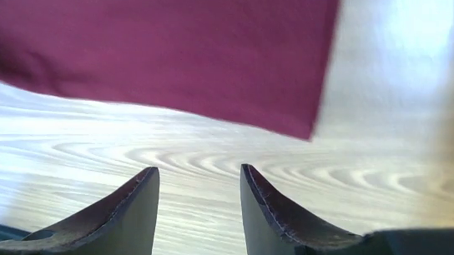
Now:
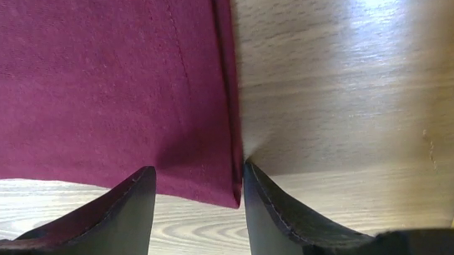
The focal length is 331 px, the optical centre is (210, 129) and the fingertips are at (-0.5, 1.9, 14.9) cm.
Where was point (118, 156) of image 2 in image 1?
[225, 88]
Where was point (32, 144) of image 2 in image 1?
[158, 73]
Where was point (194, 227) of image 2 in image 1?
[265, 164]
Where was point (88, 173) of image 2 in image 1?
[195, 103]
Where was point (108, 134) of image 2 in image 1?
[225, 69]
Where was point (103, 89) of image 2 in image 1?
[234, 30]
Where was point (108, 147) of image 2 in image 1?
[220, 80]
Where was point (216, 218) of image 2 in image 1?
[286, 156]
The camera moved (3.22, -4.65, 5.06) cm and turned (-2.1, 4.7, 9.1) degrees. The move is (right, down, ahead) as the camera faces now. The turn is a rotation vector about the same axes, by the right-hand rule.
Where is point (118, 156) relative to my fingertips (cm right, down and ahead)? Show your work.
Same point in image 1: (225, 88)
Lens distortion: small
Without the rotation = (225, 88) rotated by (2.1, -4.7, -9.1) degrees = (190, 76)
Parallax in y = 76 − 156 = -80 px
Pixels from centre = 76 − 129 = -53 px
Depth = (focal length × move down − pixels from centre × move ahead) ÷ parallax = (331 × (-4.65) − (-53) × 5.06) ÷ (-80) = (-1539.15 − (-268.18)) ÷ (-80) = -1270.97 ÷ (-80) = 15.9 cm
Right of the camera = (x − centre x) × depth ÷ focal length = (118 − 210) × 15.9 ÷ 331 = -4.4 cm
Down from the camera = (y − centre y) × depth ÷ focal length = (156 − 129) × 15.9 ÷ 331 = 1.3 cm
From the fingertips = (right, down, depth) − fingertips = (-4.4, 1.3, 15.9) − (-0.5, 1.9, 14.9) = (-3.9, -0.6, 1.0) cm
Between the fingers? maybe
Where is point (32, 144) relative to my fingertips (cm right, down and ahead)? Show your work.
Same point in image 1: (158, 73)
Lens distortion: small
Without the rotation = (158, 73) rotated by (2.1, -4.7, -9.1) degrees = (120, 71)
Parallax in x = 120 − 32 = 88 px
Pixels from centre = 120 − 210 = -90 px
Depth = (focal length × move right − pixels from centre × move ahead) ÷ parallax = (331 × 3.22 − (-90) × 5.06) ÷ 88 = (1065.82 − (-455.4)) ÷ 88 = 1521.22 ÷ 88 = 17.3 cm
Right of the camera = (x − centre x) × depth ÷ focal length = (32 − 210) × 17.3 ÷ 331 = -9.3 cm
Down from the camera = (y − centre y) × depth ÷ focal length = (144 − 129) × 17.3 ÷ 331 = 0.8 cm
From the fingertips = (right, down, depth) − fingertips = (-9.3, 0.8, 17.3) − (-0.5, 1.9, 14.9) = (-8.8, -1.1, 2.4) cm
Between the fingers? no
